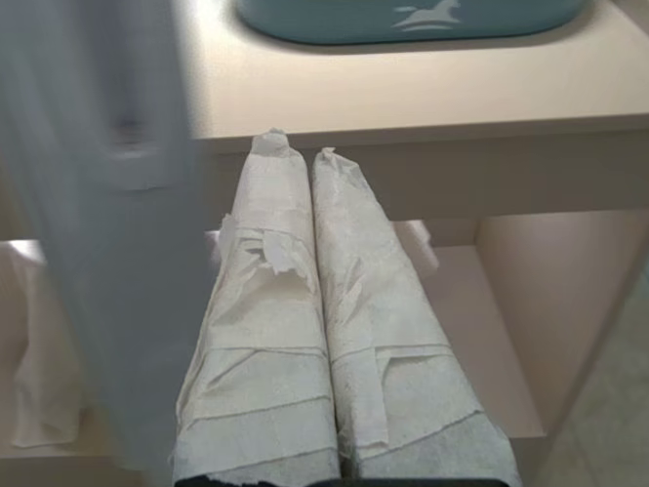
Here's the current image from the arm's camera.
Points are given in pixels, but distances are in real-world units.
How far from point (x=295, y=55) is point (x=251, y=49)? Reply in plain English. A straight line from point (x=251, y=49) to point (x=295, y=55) would be 0.041 meters long.
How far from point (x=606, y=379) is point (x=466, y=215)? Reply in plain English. A straight line from point (x=466, y=215) to point (x=606, y=379) would be 1.002 meters long.
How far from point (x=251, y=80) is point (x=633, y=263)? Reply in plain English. A straight line from point (x=633, y=263) to point (x=251, y=80) would be 0.392 meters long.
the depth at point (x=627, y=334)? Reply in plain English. The range from the camera to point (x=627, y=334) is 1.471 meters.
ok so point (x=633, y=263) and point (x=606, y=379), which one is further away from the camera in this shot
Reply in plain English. Ranking point (x=633, y=263) and point (x=606, y=379) by depth, the farther comes out as point (x=606, y=379).
